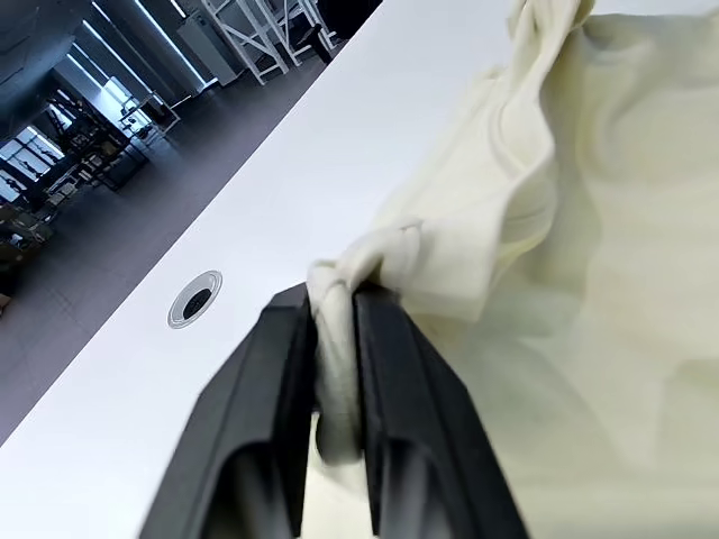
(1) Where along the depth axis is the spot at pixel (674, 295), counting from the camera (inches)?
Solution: 4.7 in
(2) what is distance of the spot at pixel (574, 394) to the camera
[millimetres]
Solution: 120 mm
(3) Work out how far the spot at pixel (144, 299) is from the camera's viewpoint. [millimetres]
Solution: 361 mm
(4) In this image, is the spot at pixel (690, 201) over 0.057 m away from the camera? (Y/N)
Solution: Y
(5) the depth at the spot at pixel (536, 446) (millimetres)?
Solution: 117 mm
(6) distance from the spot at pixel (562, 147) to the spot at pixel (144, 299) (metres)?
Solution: 0.387 m
